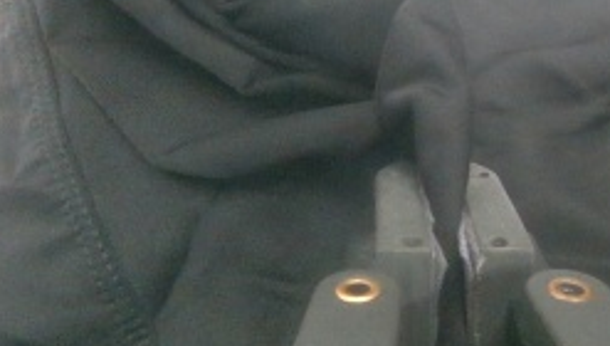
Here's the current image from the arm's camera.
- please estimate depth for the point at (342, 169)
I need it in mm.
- Roughly 147 millimetres from the viewpoint.
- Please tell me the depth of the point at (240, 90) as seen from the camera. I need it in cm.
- About 16 centimetres.
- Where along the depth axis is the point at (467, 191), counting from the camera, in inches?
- About 4 inches.
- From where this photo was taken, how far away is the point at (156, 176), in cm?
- Roughly 14 centimetres.
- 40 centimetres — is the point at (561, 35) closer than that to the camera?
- Yep
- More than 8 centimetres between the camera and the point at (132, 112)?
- Yep
